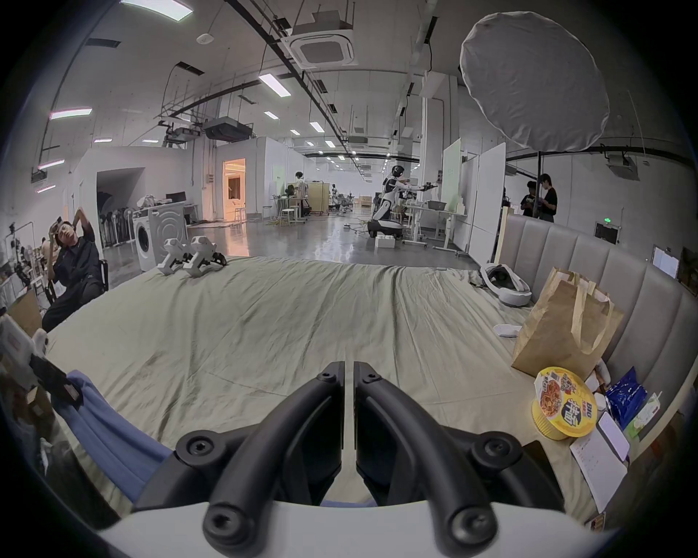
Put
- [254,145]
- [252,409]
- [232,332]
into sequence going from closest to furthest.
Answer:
[252,409], [232,332], [254,145]

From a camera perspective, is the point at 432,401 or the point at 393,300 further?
the point at 393,300

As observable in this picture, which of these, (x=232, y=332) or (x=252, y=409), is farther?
(x=232, y=332)

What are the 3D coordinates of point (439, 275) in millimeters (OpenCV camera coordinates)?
(433, -20, 934)

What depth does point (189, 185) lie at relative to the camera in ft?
17.224

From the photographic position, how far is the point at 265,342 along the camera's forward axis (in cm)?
44.7

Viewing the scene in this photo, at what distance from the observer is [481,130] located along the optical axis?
4.614 metres

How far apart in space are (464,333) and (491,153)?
306.4 cm

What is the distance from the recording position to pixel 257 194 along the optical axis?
245.60 inches

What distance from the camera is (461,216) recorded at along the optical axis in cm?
355.8

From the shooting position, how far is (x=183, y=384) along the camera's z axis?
0.938 feet

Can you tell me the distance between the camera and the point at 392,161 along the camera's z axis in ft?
20.467

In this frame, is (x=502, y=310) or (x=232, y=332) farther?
(x=502, y=310)

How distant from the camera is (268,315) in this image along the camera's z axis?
55.8 cm

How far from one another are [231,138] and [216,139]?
0.528m

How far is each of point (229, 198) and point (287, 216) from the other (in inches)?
107.90

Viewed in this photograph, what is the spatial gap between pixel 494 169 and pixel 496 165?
0.200 ft

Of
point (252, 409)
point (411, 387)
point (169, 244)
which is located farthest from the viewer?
point (169, 244)

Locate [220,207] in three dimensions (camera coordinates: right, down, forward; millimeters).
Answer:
(-4583, -2584, 6220)

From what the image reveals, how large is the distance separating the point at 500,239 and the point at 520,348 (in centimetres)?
81.1

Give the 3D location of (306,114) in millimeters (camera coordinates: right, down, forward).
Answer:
(-1452, -5603, 5496)

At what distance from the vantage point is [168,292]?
61.2 cm

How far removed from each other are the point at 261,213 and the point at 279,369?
7117mm
